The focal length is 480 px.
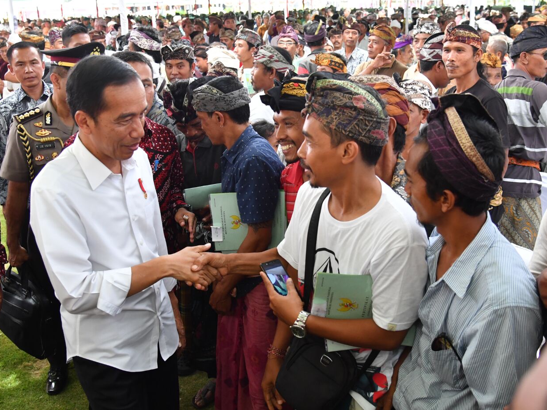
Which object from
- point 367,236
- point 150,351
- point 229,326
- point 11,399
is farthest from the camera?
point 11,399

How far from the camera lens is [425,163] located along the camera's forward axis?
1.51 m

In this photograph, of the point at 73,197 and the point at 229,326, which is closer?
the point at 73,197

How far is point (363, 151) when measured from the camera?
172 centimetres

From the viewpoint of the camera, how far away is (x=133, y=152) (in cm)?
201

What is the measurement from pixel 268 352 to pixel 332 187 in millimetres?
900

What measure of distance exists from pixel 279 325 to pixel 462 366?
3.04 ft

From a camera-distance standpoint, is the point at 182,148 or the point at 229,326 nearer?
the point at 229,326

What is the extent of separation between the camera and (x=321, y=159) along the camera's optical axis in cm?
173

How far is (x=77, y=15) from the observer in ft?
116

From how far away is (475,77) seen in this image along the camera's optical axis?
4.00 meters

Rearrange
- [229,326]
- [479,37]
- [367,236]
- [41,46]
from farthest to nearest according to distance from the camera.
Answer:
[41,46] > [479,37] > [229,326] > [367,236]

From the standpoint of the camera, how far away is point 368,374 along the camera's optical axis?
181 centimetres

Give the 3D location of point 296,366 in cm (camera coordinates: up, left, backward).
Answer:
(-63, -9, -188)

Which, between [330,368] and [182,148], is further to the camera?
[182,148]

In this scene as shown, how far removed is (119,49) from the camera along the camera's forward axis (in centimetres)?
675

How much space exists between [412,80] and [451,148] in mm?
2030

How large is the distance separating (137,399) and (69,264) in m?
0.71

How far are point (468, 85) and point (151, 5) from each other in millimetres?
16497

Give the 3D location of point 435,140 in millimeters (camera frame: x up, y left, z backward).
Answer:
(198, -499, -1477)

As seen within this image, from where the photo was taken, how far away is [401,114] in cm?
235

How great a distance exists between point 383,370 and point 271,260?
648mm

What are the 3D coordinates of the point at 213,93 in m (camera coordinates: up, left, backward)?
(0.61, 0.33, -2.63)
